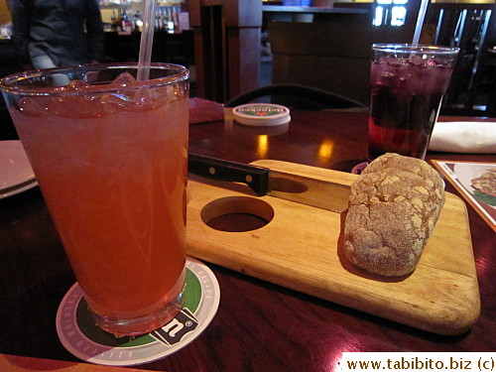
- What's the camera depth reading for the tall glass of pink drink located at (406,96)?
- 46.8 cm.
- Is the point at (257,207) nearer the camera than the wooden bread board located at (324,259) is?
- No.
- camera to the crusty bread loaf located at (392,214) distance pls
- 33.3 cm.
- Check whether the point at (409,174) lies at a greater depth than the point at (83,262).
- Yes.
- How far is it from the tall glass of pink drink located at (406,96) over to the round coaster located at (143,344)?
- 34.6 cm.
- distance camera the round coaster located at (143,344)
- 29.5 cm.
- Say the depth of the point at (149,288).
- 30.8 cm.
